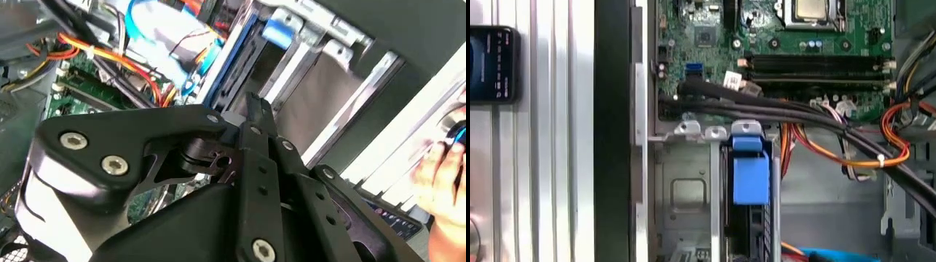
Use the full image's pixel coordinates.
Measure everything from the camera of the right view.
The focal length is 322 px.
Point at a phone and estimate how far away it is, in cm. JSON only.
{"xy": [490, 63], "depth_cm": 32.0}
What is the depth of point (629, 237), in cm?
16.8
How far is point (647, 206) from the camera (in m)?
0.175
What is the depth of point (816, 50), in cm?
33.0
